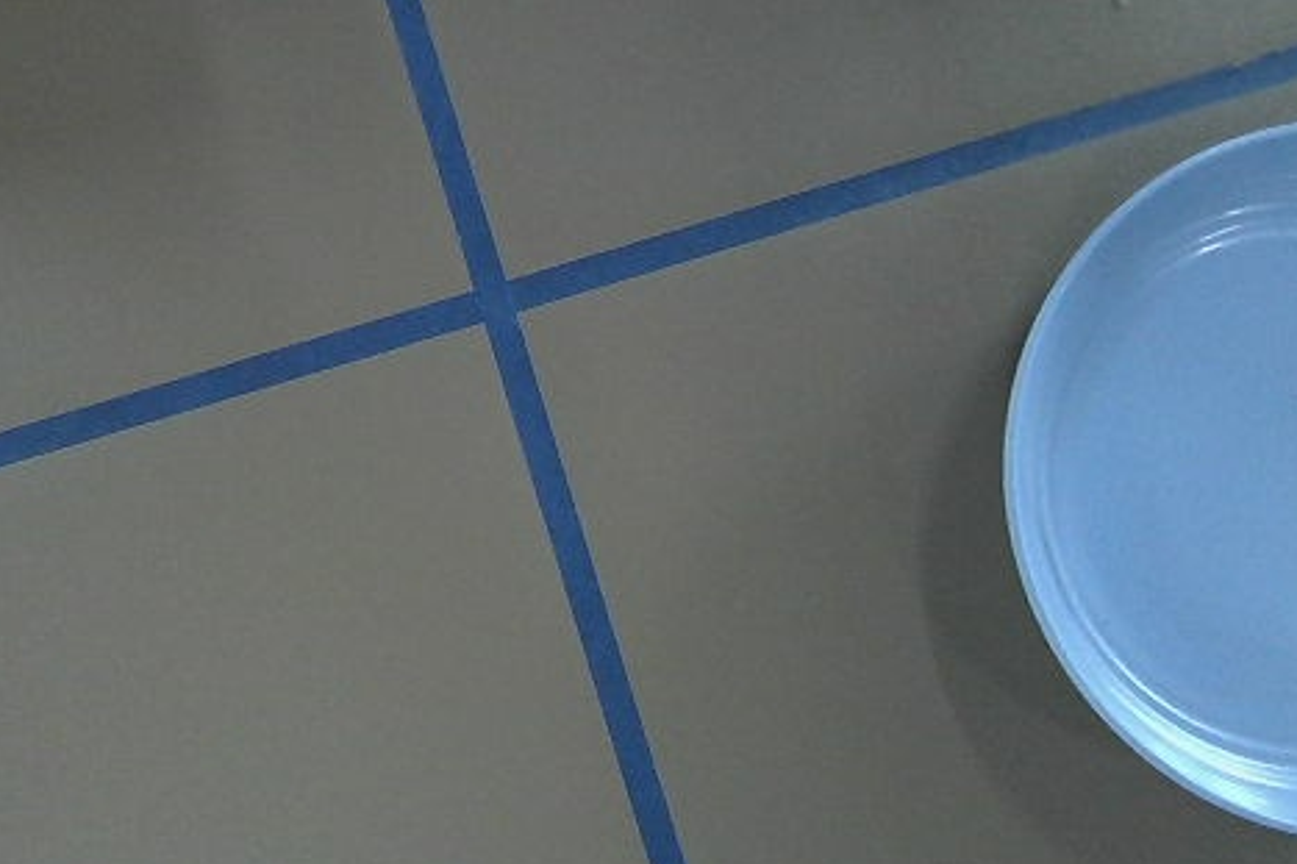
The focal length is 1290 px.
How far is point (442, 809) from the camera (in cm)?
37.5
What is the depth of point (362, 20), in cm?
38.5
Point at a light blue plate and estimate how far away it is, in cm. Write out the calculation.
Pixel: (1217, 487)
Edges: (1178, 165), (1178, 782)
Span in pixels = 782 - 165 = 617 px
Actual span ≈ 17.1 cm
Depth = focal length × actual span / span in pixels = 1290 × 17.1 / 617 = 35.8 cm
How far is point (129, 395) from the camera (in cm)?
37.9
